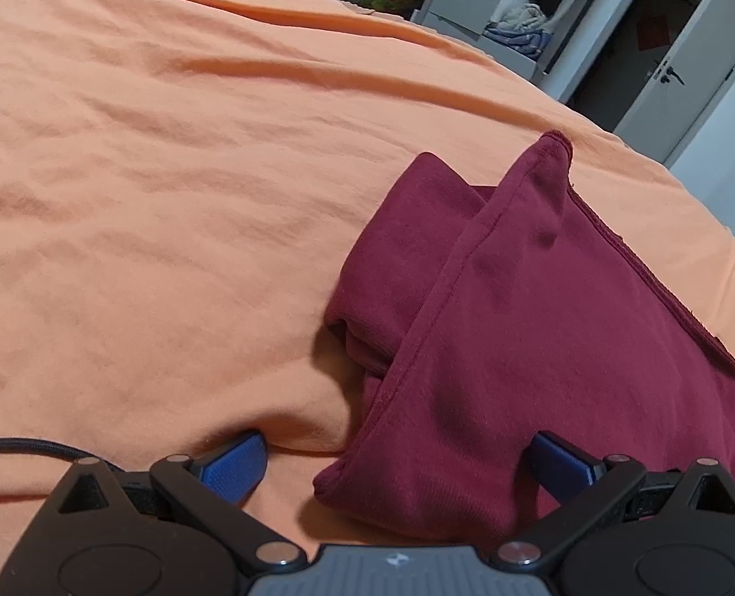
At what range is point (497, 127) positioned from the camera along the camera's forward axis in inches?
15.65

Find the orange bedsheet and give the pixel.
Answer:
(145,199)

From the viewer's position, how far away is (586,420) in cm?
16.0

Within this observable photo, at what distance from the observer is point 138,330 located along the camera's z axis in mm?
133

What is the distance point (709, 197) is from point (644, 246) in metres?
2.81

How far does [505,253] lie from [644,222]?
34.9 centimetres

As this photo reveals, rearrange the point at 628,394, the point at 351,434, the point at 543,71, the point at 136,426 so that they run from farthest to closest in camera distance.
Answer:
1. the point at 543,71
2. the point at 628,394
3. the point at 351,434
4. the point at 136,426

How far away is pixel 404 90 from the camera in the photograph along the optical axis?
0.35 meters

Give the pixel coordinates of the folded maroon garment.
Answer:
[550,326]

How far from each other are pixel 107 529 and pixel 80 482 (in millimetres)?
26

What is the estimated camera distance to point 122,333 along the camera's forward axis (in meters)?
0.13

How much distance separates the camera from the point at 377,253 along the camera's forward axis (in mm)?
180

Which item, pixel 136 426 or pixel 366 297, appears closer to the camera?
pixel 136 426

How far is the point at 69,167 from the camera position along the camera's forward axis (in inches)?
6.61

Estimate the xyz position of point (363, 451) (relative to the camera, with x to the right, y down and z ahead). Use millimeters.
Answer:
(-1, 46, 118)

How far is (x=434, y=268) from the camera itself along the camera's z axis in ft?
0.60

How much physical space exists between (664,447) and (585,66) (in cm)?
291.5

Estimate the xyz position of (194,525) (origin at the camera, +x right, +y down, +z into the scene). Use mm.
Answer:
(-35, 44, 68)

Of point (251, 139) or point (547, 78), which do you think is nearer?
point (251, 139)
